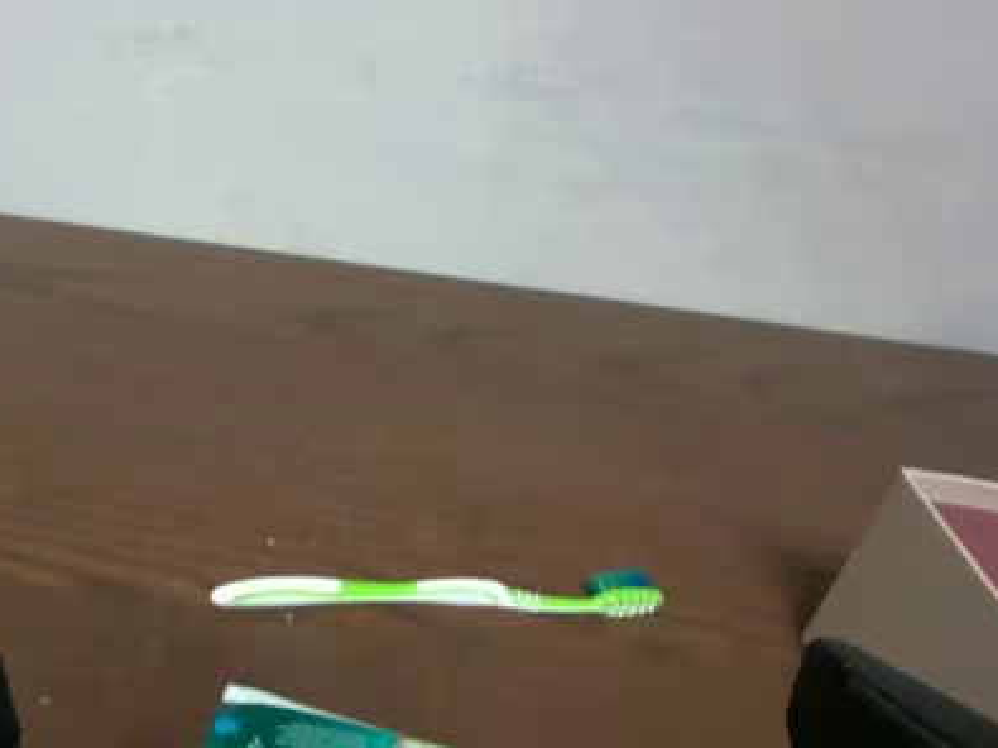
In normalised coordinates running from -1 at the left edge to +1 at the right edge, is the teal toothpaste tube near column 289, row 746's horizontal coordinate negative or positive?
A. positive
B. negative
B
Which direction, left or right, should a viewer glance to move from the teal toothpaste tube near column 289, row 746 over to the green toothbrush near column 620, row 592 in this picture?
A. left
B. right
B
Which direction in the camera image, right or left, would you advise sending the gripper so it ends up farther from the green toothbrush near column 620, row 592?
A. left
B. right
A
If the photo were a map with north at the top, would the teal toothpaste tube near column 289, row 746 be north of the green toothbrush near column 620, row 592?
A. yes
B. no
B
